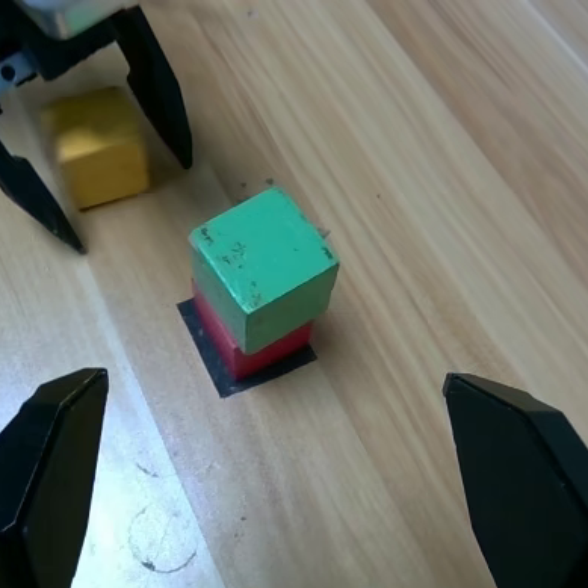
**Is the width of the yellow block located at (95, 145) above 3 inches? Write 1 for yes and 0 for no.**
0

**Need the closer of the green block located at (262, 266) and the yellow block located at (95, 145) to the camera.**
green block

